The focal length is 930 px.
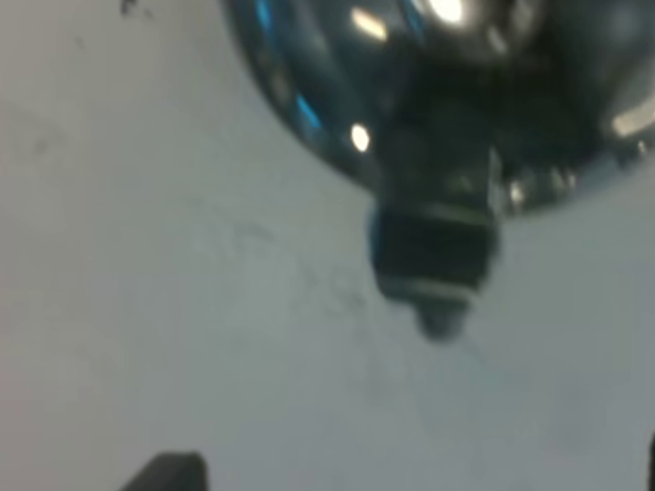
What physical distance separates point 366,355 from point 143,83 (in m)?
0.089

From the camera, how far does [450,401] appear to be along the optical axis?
9.54 inches

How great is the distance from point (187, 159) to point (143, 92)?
20 millimetres

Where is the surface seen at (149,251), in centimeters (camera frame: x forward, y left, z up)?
(24.9, 4.7, -0.2)

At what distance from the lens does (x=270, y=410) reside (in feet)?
0.835

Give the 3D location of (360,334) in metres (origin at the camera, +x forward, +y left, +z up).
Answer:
(0.242, -0.009, -0.023)

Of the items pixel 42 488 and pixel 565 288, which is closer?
pixel 565 288

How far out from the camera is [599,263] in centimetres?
22.3

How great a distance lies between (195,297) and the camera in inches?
9.82

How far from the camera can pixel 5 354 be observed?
0.883ft

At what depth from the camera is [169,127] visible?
238 millimetres

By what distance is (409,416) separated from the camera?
0.807 feet

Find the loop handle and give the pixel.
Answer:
(432, 250)

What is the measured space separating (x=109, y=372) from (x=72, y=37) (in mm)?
90

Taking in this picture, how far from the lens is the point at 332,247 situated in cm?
23.7

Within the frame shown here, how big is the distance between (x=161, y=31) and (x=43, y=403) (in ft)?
0.365
